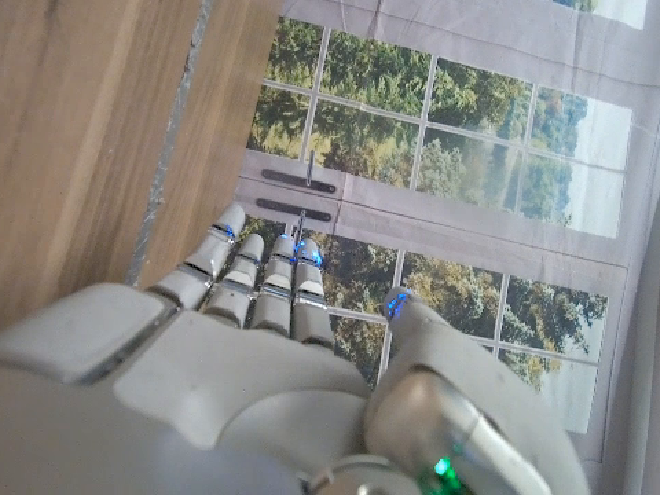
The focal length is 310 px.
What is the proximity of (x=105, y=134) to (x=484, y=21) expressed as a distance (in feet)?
2.180

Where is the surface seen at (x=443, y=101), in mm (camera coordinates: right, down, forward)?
(199, -238, 562)

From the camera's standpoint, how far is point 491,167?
56.4 centimetres

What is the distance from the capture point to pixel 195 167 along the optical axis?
0.990ft

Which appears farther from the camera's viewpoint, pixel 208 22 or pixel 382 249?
pixel 382 249

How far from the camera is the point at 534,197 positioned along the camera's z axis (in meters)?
0.571

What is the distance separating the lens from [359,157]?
53.2 cm

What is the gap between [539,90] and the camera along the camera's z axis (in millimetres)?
587

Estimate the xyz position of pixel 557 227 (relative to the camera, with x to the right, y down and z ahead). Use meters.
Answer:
(0.407, -0.032, 0.573)

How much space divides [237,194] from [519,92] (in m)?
0.530

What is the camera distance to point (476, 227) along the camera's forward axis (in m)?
0.552

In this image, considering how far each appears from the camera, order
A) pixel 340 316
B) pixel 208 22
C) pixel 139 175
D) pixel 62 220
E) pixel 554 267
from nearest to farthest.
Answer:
pixel 62 220 → pixel 139 175 → pixel 208 22 → pixel 340 316 → pixel 554 267

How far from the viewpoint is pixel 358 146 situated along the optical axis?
53.3 cm

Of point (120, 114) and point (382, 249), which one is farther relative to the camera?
point (382, 249)

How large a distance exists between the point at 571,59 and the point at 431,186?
0.353 m

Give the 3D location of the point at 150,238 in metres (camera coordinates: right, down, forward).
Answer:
(-0.142, -0.006, 0.236)

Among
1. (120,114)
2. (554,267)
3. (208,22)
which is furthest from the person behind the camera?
(554,267)

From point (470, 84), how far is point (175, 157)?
0.534 meters

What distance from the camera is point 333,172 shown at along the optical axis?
1.712 ft

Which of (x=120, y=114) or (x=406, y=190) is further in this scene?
(x=406, y=190)

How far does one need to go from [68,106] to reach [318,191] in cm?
39.4

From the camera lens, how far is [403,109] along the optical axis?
1.807ft

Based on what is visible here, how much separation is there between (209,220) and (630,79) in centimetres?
79.0
